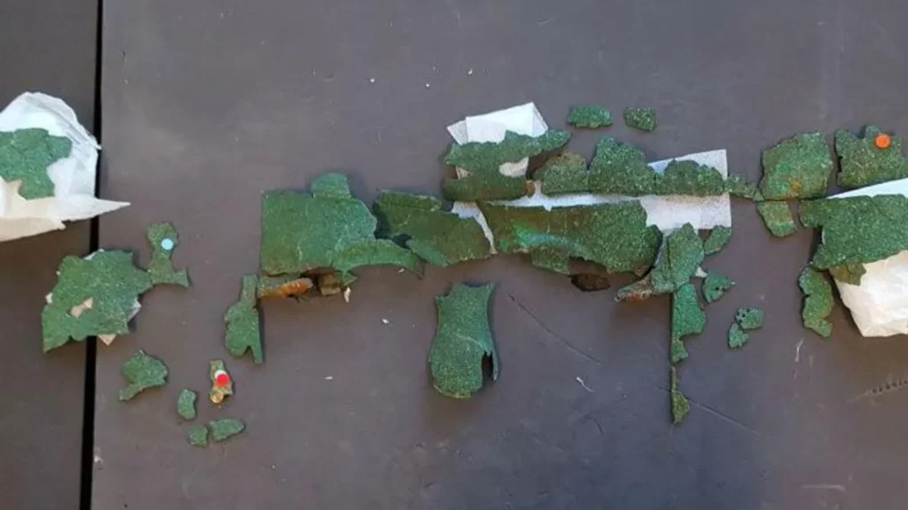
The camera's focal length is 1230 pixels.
Q: Could you estimate how far the point at 604,399 is from the camera?
A: 1059 millimeters or so.
Q: Less than 570 millimeters between the lens and the small metal fragment located at 796,168?
A: no
Q: does the camera sit more than 2500 millimeters from the point at 312,381
A: no
Q: distance from camera to the green patinated metal piece located at 576,233?
A: Looks like 1055 millimeters.
Q: dist the green patinated metal piece located at 576,233 to the small metal fragment located at 796,168?
A: Close to 201 millimeters.
Q: Say the depth of the point at 262,234.
A: That's 1054 millimeters.
Q: At what distance from the camera does the point at 842,70 appear?
A: About 1087 millimeters from the camera.
Q: Between the point at 262,234 and the point at 842,70, what's the distance?
A: Close to 530 millimeters.
